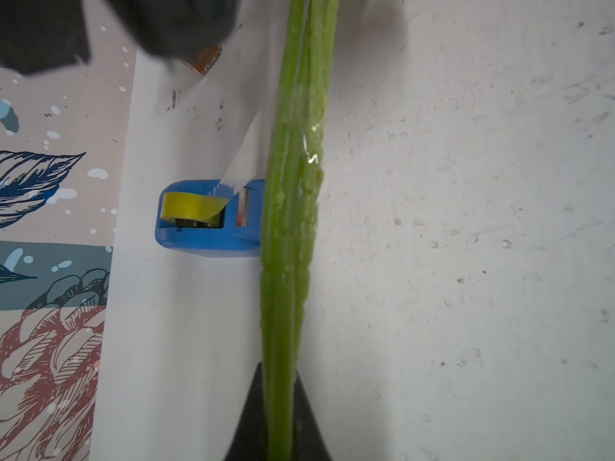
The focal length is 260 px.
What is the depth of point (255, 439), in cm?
6.2
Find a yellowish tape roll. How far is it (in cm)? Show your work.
Location: (184, 205)
Opposite edges: (162, 205), (221, 211)
Apparent span = √((221 − 162)² + (211 − 205)²) = 59 px
Physical span ≈ 4.5 cm
Distance from the camera = focal length × physical span / apparent span = 260 × 4.5 / 59 = 19.8 cm
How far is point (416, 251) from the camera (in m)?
0.144
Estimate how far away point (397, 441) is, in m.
0.135
